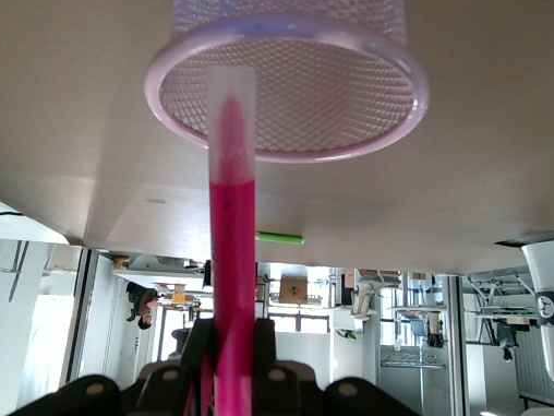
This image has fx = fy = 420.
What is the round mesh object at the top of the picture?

A mesh pen holder

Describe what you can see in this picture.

In an upside-down view of a bright room, your black gripper holds a pink marker up in front of a mesh pen holder on a table, with a green marker lying further back and people in the background.

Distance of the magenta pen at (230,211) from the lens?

13.1 centimetres

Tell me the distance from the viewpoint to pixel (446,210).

60.2 centimetres

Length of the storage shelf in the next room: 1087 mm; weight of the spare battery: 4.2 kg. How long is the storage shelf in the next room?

The storage shelf in the next room is 1087 mm long.

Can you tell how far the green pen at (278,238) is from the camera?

87.1 centimetres

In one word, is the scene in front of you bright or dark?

Bright

